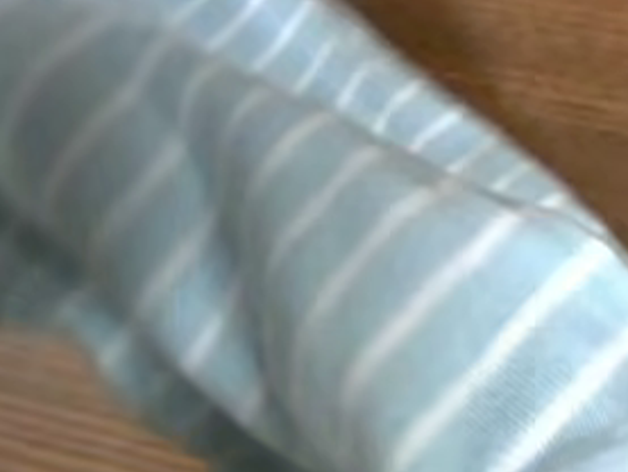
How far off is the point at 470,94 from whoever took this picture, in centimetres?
23.7 centimetres, roughly.
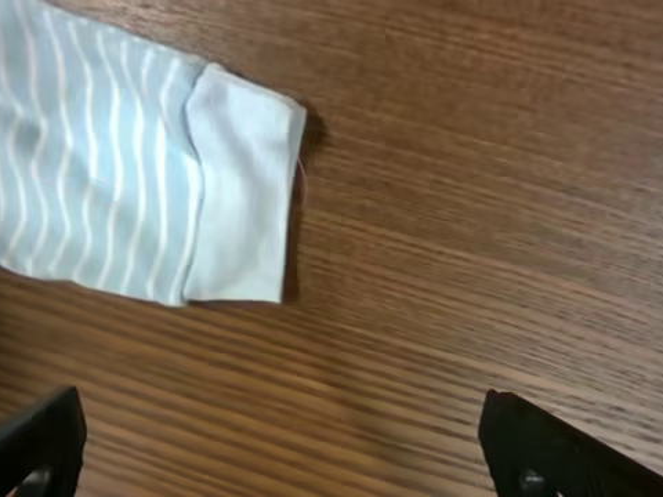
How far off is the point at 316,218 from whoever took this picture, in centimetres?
14.8 centimetres, roughly.
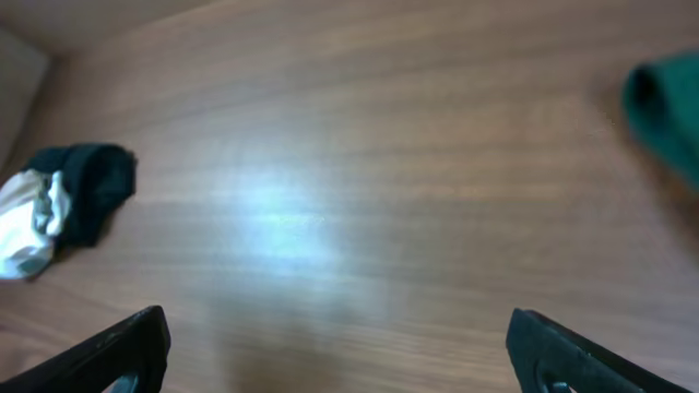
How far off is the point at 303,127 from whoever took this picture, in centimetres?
44.7 centimetres, roughly.
